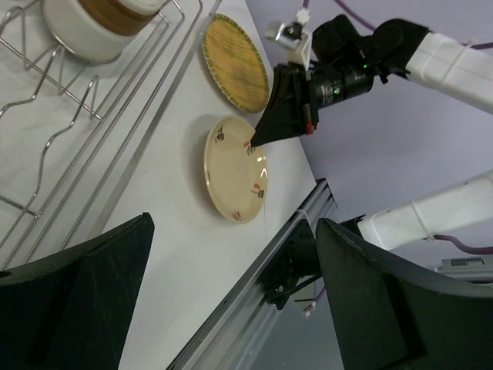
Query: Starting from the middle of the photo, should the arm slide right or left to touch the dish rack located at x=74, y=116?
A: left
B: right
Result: A
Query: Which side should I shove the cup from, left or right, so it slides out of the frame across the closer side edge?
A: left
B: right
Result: B
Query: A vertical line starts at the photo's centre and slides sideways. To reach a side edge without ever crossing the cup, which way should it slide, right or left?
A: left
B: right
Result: B
